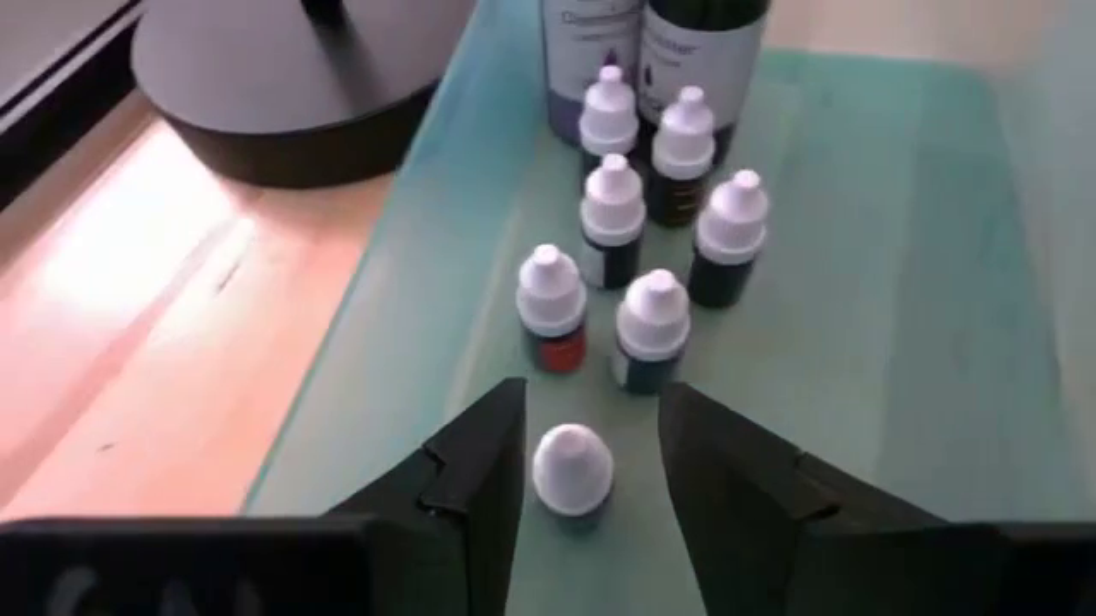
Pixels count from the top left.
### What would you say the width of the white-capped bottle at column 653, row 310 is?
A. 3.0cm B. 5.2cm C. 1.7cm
C. 1.7cm

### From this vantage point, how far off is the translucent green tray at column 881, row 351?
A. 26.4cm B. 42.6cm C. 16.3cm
C. 16.3cm

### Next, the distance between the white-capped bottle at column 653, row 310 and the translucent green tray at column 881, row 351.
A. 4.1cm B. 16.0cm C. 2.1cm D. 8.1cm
D. 8.1cm

